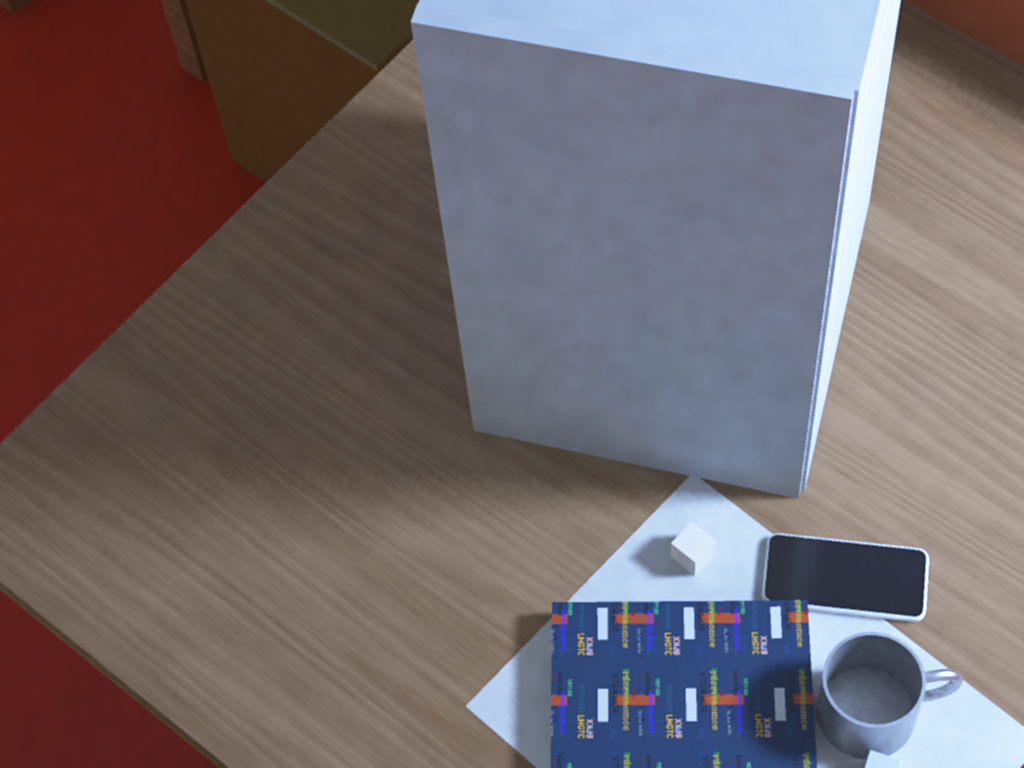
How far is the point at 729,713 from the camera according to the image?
183.7cm

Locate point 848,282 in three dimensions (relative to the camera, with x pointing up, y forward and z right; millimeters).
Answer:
(96, 2004, 319)

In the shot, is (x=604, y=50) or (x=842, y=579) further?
(x=842, y=579)

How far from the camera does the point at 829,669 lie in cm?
182.8

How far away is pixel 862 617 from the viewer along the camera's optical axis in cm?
190.1

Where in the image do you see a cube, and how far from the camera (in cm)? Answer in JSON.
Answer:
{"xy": [693, 548], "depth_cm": 191.2}

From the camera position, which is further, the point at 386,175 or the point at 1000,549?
the point at 386,175

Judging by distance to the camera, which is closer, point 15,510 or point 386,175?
point 15,510

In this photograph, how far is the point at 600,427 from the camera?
194.5 cm

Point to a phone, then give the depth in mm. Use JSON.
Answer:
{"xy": [847, 576], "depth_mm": 1912}

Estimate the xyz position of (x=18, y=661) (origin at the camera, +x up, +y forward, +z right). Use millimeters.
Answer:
(-365, 2784, -649)

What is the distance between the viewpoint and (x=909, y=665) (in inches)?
71.58

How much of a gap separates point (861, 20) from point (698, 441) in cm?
54.6

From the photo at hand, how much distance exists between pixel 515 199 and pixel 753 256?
190 millimetres

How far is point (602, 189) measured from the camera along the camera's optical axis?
1610mm

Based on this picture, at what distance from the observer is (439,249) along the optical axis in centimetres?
212.3

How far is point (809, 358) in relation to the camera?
1.743 m

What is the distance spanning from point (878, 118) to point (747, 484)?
35.6cm

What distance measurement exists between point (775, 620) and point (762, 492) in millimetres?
142
